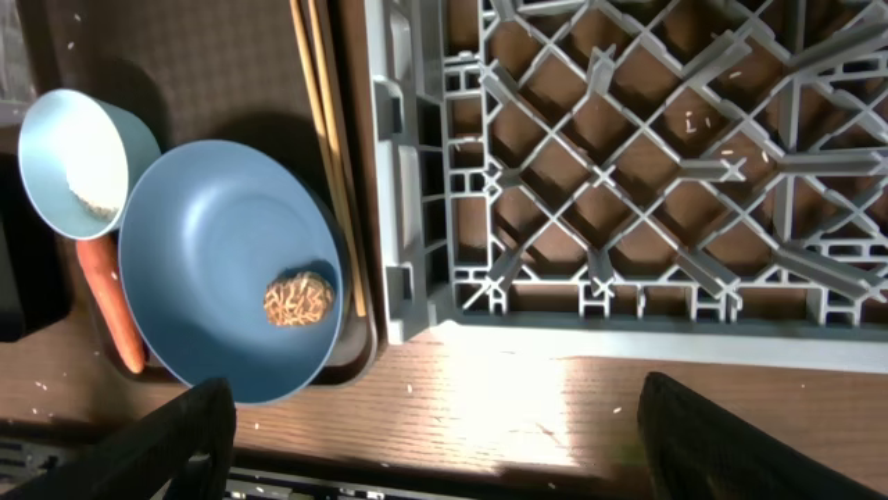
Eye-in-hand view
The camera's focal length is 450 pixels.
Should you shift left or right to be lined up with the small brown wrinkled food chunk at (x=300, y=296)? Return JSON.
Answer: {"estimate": "left"}
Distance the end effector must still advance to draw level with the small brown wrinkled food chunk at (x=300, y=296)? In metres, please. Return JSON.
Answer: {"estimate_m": 0.22}
